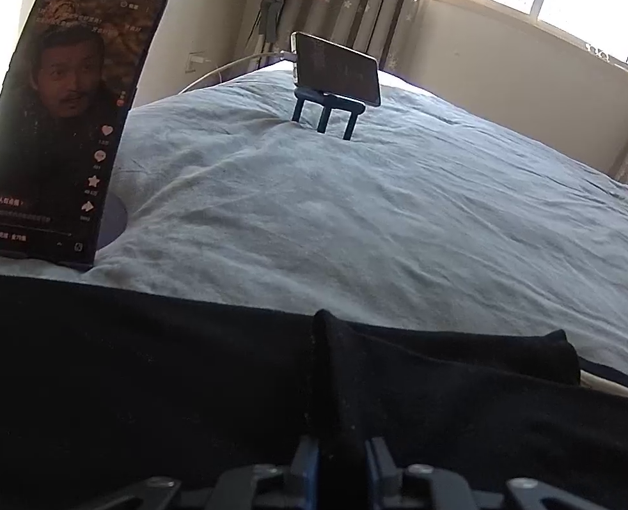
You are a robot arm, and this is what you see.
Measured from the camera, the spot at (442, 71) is 2215 millimeters away.
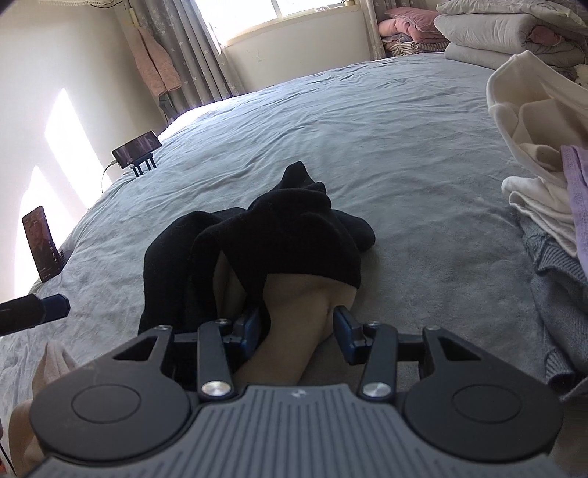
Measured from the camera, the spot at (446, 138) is 339 millimeters away.
